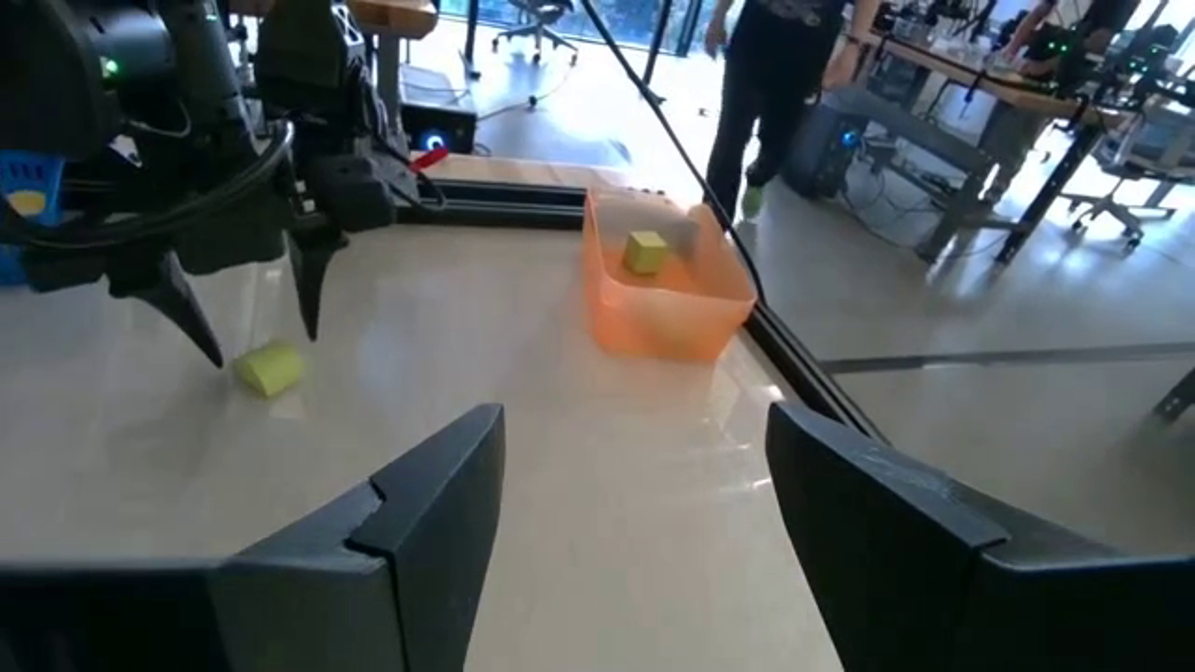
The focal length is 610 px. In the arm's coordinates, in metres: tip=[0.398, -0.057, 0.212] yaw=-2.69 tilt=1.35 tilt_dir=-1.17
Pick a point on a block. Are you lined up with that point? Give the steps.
Block: pixel (271, 370)
Going straight down, the gripper lands: below the picture
Gap right in the picture ≈ -0.177 m
Gap up in the picture ≈ 0.217 m
Picture right, in the arm's axes = (cos(yaw), sin(yaw)) = (cos(-2.69), sin(-2.69)) = (-0.900, -0.436)
Picture up, in the arm's axes = (-sin(yaw), cos(yaw)) = (0.436, -0.900)
Move = gap right × picture right + gap up × picture up = -0.177 × (-0.900, -0.436) + 0.217 × (0.436, -0.900) = (0.254, -0.118) m
Goal = tip + move = (0.398, -0.057) + (0.254, -0.118) = (0.652, -0.175) m
Length of the move = √(0.254² + (-0.118)²) = 0.280 m
Lined up (within 0.02 m)? 0.280 ≥ 0.02, so no
